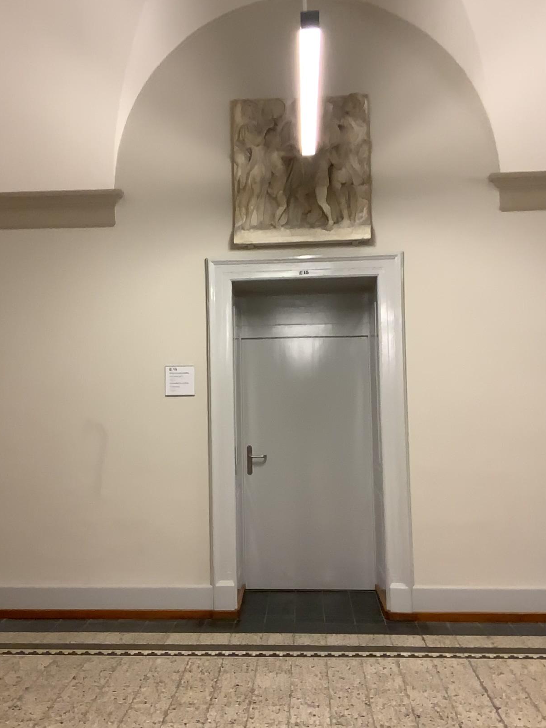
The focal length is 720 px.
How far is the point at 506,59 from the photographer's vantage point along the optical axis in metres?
4.75

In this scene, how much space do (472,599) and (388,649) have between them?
897 millimetres

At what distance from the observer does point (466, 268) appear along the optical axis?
498cm

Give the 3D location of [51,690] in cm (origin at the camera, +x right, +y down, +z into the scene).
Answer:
(-116, 170, 378)

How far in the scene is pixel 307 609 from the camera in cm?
507

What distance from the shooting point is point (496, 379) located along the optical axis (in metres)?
4.95

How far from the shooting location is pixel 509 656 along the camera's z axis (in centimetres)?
419

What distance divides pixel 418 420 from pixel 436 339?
22.5 inches

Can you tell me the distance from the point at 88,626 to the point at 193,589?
0.72 m

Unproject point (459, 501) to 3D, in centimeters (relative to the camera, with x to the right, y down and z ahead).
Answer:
(127, 93, 494)

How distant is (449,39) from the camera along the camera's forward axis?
4931mm

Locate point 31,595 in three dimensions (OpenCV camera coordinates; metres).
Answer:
(-1.68, 1.60, 5.00)

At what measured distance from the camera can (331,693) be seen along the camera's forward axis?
3.70 m

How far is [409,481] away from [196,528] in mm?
1504

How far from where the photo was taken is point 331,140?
14.1 feet

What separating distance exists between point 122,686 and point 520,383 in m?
3.14

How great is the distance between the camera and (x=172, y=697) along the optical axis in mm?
3685
